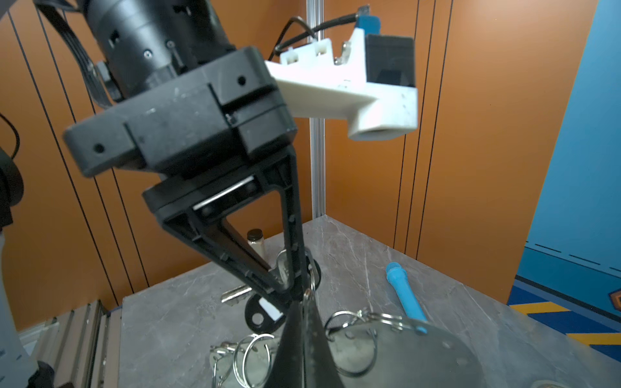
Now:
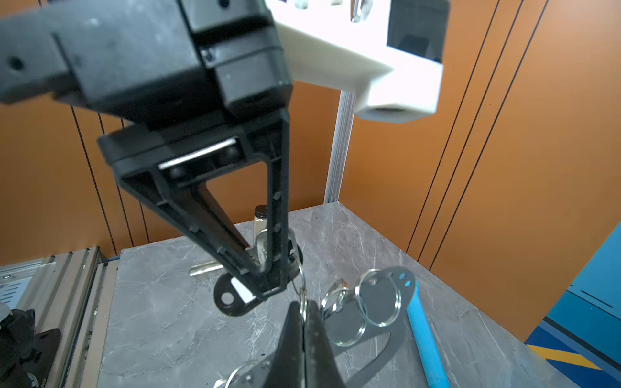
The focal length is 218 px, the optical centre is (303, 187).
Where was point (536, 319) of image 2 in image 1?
[509, 279]
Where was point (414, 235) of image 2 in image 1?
[396, 230]
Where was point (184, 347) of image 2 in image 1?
[196, 373]
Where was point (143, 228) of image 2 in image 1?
[142, 275]
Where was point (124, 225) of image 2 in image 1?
[123, 275]
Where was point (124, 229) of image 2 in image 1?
[123, 278]
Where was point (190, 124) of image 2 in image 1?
moved
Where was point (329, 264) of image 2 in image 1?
[323, 272]
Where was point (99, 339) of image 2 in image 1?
[111, 385]
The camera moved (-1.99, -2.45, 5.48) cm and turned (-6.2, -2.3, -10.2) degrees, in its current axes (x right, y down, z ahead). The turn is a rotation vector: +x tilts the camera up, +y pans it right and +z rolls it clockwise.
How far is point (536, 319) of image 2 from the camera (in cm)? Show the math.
Same point in image 1: (509, 279)
Lens distortion: small, but non-square pixels can throw off triangulation
Depth: about 42.6 cm
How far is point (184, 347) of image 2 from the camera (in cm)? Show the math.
Same point in image 1: (196, 373)
Lens distortion: small, but non-square pixels can throw off triangulation
Depth: about 36.9 cm
